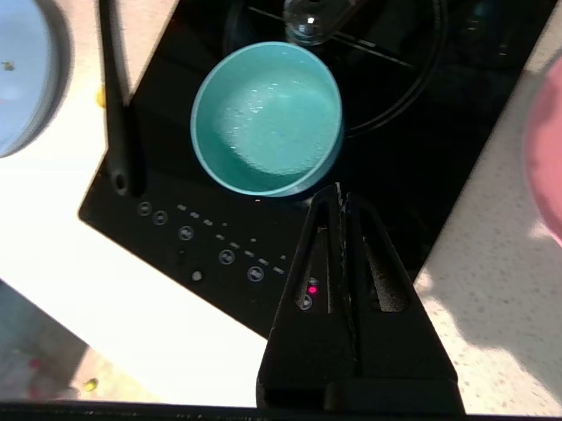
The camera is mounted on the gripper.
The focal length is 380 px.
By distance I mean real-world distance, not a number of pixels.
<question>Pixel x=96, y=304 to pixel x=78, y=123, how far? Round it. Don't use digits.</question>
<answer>Nineteen centimetres</answer>
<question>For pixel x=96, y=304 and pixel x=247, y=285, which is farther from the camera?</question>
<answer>Pixel x=96, y=304</answer>
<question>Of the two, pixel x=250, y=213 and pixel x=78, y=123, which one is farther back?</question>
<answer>Pixel x=78, y=123</answer>
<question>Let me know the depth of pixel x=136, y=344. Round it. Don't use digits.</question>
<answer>Thirty-six centimetres</answer>
